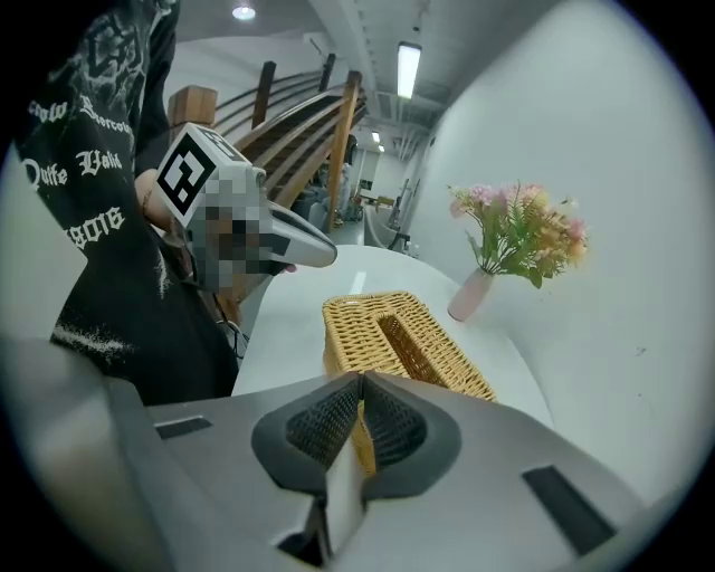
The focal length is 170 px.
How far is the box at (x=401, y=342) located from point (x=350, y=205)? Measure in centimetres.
374.1
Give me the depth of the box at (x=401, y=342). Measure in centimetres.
19.0
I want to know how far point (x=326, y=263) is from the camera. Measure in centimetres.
17.0
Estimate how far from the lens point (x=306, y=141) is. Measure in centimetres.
126.7
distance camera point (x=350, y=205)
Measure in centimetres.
343.5
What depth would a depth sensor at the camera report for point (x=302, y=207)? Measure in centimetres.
169.9
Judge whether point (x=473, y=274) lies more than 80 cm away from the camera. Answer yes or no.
No.
